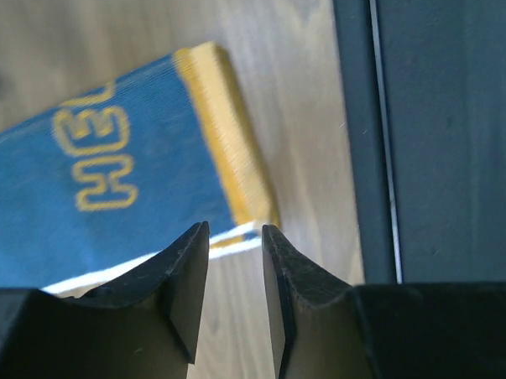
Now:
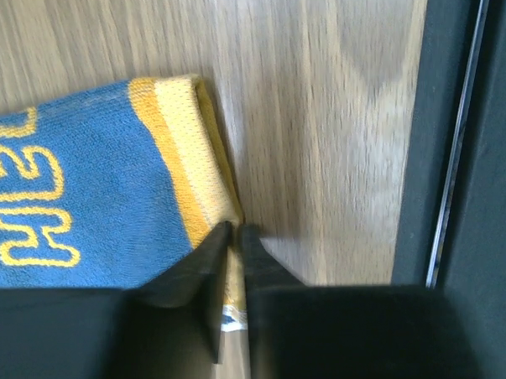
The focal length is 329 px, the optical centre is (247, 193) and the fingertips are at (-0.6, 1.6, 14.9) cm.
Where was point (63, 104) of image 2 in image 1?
[131, 74]
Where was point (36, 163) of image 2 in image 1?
[111, 121]
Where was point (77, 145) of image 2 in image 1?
[139, 102]
